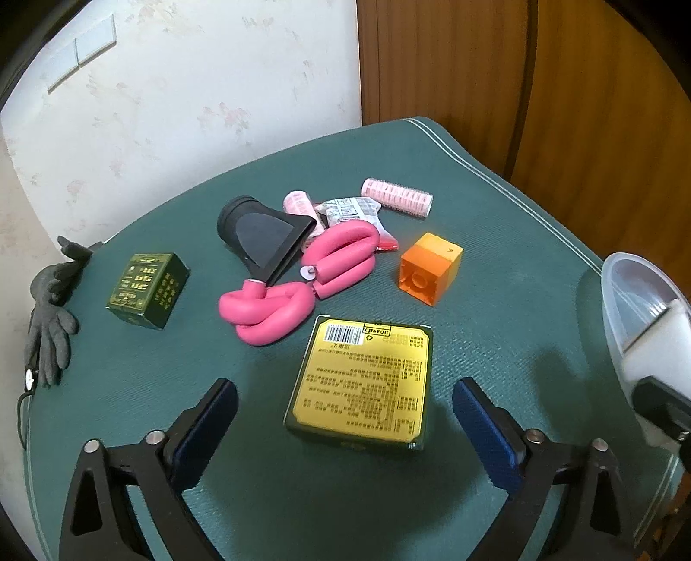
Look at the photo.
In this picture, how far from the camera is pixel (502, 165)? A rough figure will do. The z-distance from the camera to pixel (502, 165) is 32 centimetres.
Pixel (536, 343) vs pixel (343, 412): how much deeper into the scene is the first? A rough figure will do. From the camera, pixel (536, 343) is more distant than pixel (343, 412) by 4 centimetres.
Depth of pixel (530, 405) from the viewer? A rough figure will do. The distance from the camera to pixel (530, 405) comes out to 14 centimetres.
